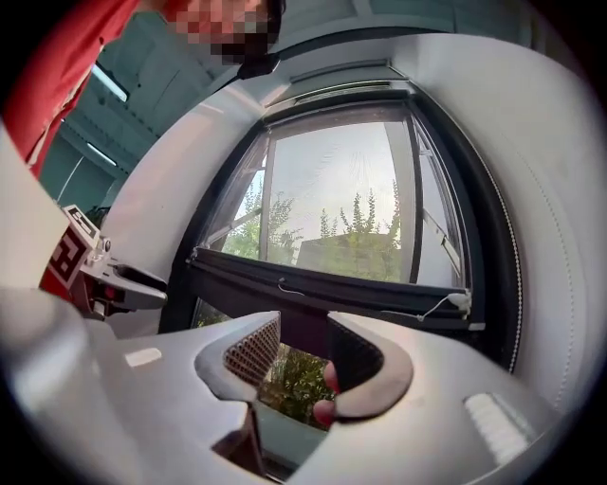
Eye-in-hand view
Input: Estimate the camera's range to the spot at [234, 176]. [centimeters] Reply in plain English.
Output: The estimated depth of the spot at [234, 176] from the camera is 51.0 cm.
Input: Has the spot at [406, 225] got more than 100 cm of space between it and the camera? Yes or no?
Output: no
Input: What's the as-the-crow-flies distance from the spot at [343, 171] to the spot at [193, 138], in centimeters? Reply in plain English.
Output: Straight-line distance, the spot at [343, 171] to the spot at [193, 138]: 59.1 cm.
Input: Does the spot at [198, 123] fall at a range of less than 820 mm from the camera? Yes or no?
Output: yes
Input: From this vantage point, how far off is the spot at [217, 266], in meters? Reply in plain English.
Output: In camera coordinates, the spot at [217, 266] has a depth of 0.334 m.
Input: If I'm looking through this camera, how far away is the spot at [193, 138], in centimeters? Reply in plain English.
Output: Looking through the camera, the spot at [193, 138] is about 36.2 cm away.
